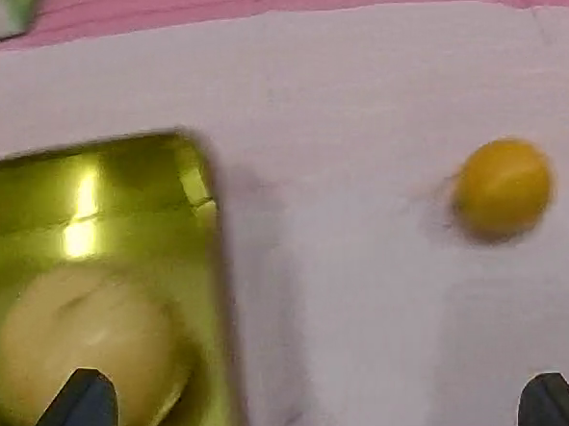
1. If the image were wrongly displayed as its mirror image, which way would one look from the yellow fruit at (503, 192) to find the pale round fruit at (74, 318), left or right?
right
2. If you subtract the horizontal image position of the pale round fruit at (74, 318) from that of the yellow fruit at (503, 192), measured from the left edge, is the result positive?
yes
